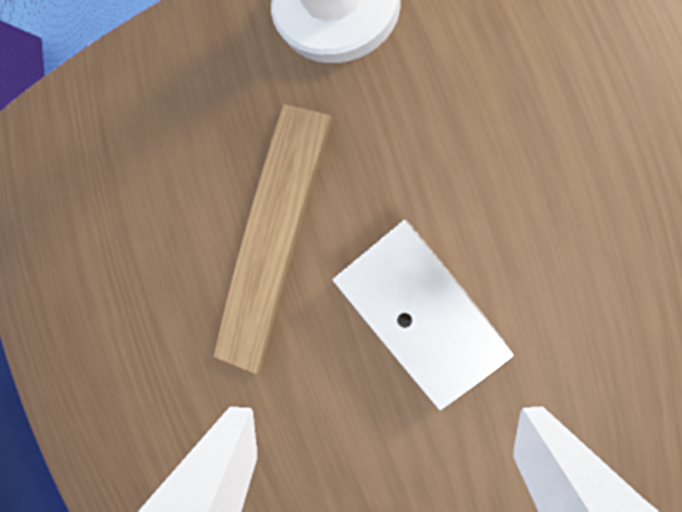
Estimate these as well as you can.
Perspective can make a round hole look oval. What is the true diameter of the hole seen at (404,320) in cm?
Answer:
1.0
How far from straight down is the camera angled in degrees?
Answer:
12
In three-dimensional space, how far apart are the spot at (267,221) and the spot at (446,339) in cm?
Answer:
14.2
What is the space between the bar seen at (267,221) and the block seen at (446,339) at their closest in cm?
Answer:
3.7
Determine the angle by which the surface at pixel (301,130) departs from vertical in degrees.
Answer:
90
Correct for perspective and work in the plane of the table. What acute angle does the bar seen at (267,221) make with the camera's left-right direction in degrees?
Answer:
73
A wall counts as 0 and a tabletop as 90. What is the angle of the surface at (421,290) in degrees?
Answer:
90
